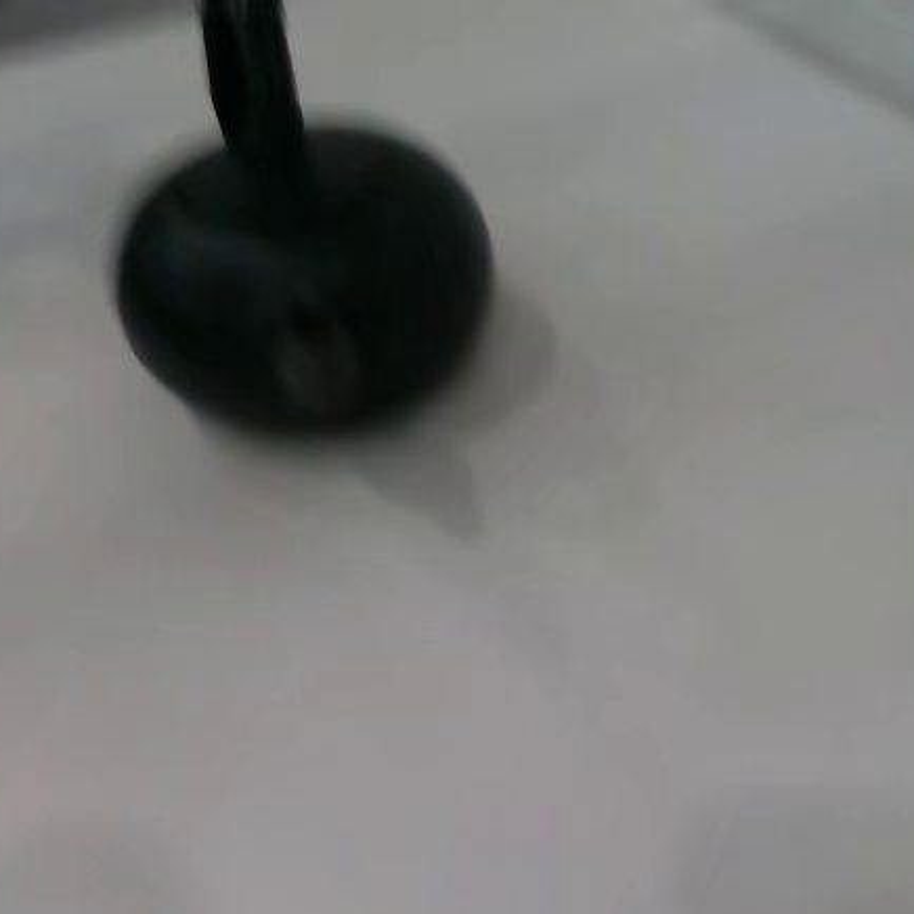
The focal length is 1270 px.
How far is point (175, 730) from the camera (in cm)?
36.4
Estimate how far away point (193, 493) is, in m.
0.443
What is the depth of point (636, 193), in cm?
58.0
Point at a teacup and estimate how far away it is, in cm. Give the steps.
Position in the image: (302, 275)
Opposite edges: (162, 180), (490, 292)
Size in pixels = √((490 − 162)² + (292 − 180)²) = 347 px
Physical size ≈ 11.3 cm
Depth = focal length × physical size / size in pixels = 1270 × 11.3 / 347 = 41.4 cm
